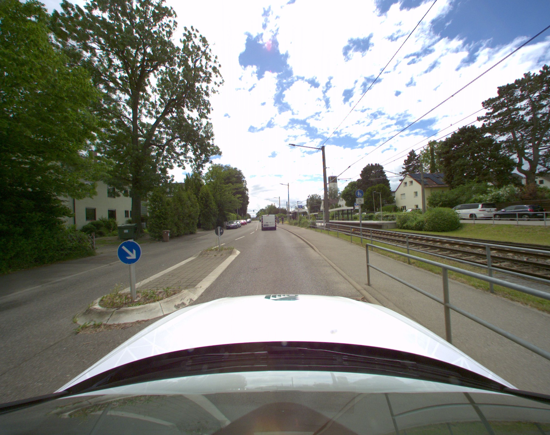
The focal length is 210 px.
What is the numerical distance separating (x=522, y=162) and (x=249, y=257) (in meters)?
51.1

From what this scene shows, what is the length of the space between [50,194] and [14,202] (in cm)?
112

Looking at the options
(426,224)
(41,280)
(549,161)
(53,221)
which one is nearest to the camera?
(41,280)

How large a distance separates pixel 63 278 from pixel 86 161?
5173mm

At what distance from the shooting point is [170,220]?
18.9 metres

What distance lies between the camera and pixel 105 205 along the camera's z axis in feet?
78.0

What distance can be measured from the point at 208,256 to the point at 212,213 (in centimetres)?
2665

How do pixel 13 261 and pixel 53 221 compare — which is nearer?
pixel 13 261

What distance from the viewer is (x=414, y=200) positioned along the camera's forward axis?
46611mm

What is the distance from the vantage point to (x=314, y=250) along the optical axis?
9.38m

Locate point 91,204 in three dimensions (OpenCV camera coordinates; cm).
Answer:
(-1976, -123, 2172)

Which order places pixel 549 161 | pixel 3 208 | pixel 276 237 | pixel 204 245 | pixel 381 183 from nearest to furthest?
1. pixel 3 208
2. pixel 204 245
3. pixel 276 237
4. pixel 549 161
5. pixel 381 183

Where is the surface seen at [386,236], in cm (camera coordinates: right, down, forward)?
(929, 174, 1777)

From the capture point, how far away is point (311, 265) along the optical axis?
21.1 ft

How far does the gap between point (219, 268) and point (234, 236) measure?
1178 cm

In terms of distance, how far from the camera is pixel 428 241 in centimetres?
1374

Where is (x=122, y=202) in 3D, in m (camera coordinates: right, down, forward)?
(-20.31, -1.78, 26.74)

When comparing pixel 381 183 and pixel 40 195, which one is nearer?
pixel 40 195

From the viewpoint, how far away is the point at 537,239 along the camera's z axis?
39.5ft

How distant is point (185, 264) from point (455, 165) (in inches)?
1895

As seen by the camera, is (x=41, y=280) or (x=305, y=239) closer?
(x=41, y=280)

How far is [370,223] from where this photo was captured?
92.6 feet

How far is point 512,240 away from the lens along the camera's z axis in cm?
1172
